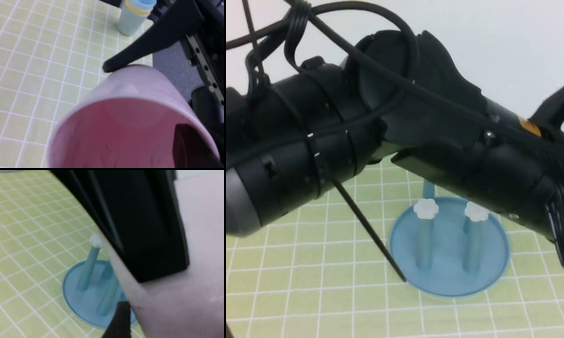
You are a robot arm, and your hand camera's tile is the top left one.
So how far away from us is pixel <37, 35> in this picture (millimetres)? ~548 mm
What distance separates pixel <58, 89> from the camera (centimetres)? ~48.4 cm
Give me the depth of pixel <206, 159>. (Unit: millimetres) ~76 mm
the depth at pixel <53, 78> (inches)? ~19.5 in
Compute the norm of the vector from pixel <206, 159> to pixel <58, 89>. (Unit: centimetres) ~43.7 cm
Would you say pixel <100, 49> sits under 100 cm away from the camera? Yes
